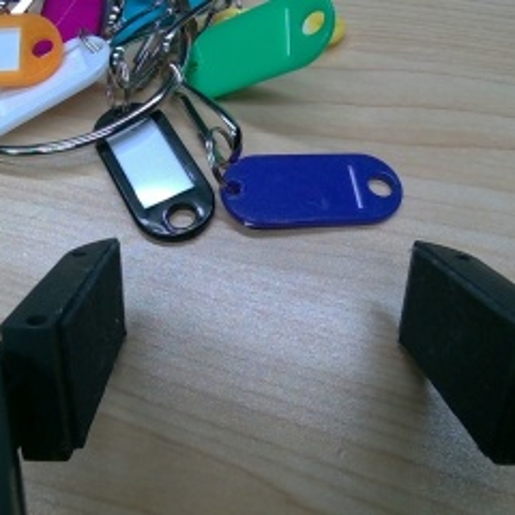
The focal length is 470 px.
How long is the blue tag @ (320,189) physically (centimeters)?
4.8 cm
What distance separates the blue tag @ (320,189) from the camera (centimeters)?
12.3 cm
